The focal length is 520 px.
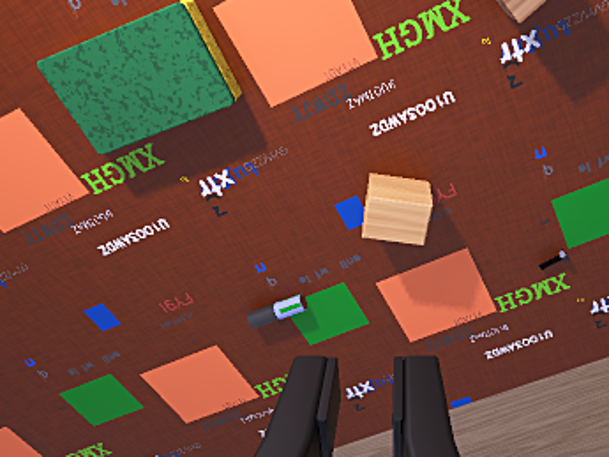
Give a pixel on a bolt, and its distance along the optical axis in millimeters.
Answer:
(555,260), 400 millimeters

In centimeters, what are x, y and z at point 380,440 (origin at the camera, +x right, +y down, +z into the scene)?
(22.4, 60.9, 151.9)

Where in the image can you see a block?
(398, 209)

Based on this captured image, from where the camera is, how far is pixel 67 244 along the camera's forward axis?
18.18 inches

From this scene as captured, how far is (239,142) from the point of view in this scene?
1.294 ft

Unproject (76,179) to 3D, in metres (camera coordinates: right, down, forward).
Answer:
(-0.166, -0.038, 0.429)

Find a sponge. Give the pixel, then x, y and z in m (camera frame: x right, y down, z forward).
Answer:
[142, 78], at (-0.101, -0.096, 0.355)

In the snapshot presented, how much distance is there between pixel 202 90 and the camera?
0.353m

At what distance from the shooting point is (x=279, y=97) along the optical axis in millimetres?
373

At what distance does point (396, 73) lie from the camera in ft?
1.151

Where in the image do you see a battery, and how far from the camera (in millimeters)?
(278, 311), 454 millimeters

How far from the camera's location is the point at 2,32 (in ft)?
1.245

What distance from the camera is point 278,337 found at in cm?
48.7

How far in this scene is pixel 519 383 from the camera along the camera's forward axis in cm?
48.1
